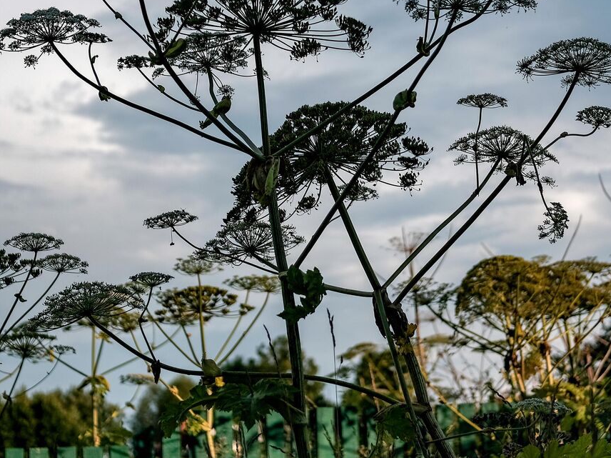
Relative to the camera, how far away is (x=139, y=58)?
497cm

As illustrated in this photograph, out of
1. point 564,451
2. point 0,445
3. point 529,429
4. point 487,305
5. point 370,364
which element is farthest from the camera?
point 0,445

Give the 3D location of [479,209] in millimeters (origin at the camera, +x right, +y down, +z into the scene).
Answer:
(1017, -114, 5053)

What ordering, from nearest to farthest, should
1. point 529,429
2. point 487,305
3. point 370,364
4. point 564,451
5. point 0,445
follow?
point 564,451
point 529,429
point 370,364
point 487,305
point 0,445

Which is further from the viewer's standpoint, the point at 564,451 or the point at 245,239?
the point at 245,239

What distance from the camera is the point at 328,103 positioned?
17.2 ft

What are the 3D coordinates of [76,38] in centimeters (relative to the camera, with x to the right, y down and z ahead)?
(-141, -117, 528)

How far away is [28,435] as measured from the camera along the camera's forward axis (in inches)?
1289

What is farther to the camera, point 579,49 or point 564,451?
point 579,49

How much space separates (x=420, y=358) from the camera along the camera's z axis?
10139mm

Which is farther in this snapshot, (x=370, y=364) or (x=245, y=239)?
(x=370, y=364)

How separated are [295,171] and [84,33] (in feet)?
5.11

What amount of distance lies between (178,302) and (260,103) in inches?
167

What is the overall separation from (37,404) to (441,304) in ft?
93.8

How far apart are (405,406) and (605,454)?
1.08 meters

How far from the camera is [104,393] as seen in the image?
9604 millimetres

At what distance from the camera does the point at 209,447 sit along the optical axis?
8822 millimetres

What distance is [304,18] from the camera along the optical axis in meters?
4.97

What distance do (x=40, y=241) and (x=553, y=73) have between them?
3979mm

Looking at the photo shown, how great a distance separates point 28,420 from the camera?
1294 inches

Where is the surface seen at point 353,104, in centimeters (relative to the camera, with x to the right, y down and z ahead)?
(27, -69, 479)

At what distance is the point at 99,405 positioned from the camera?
1226cm

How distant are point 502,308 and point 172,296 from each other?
349 centimetres
